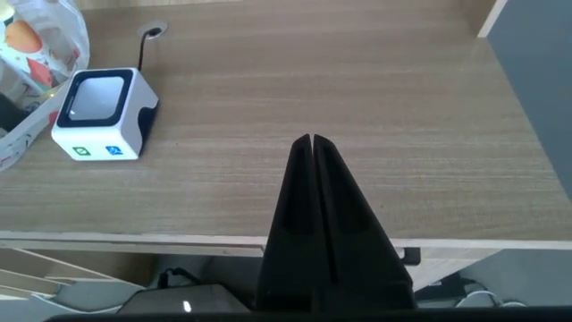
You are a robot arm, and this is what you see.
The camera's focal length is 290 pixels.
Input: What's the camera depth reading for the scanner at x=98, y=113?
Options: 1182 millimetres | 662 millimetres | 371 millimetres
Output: 371 millimetres
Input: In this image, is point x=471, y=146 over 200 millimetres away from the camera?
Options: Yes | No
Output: Yes
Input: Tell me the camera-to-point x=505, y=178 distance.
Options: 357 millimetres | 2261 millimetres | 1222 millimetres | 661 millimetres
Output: 357 millimetres
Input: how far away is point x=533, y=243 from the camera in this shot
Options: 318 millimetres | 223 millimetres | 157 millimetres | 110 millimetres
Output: 318 millimetres
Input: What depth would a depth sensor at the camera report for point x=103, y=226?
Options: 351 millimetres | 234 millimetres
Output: 351 millimetres
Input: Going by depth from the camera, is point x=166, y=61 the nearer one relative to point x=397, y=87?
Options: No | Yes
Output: No
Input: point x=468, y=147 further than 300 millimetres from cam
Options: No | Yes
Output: Yes
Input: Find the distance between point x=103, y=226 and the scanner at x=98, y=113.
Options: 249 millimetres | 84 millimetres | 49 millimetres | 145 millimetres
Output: 145 millimetres
